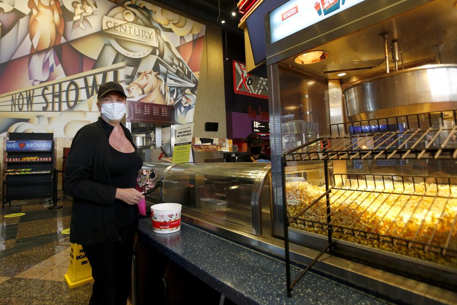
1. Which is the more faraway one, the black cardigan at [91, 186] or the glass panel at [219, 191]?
the glass panel
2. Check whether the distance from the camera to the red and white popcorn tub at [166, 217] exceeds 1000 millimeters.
yes
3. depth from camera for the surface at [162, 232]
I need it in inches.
67.9 inches
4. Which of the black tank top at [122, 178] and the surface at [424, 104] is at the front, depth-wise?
the surface at [424, 104]
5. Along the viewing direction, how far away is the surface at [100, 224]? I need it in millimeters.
1595 millimeters
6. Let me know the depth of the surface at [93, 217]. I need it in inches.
62.7 inches
